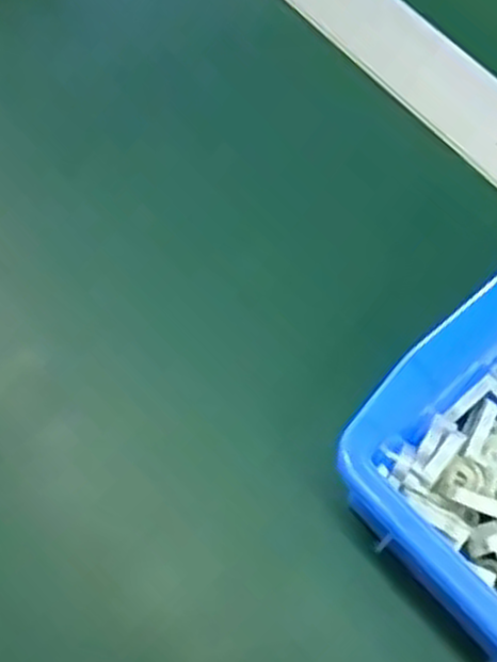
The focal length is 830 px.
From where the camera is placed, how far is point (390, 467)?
266 millimetres

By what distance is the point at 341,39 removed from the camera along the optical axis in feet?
1.39

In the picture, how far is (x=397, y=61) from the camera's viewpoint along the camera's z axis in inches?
16.62

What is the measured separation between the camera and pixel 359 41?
1.389ft

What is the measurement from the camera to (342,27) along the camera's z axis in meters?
0.42

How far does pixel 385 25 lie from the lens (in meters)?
0.42

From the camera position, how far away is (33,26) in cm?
40.7
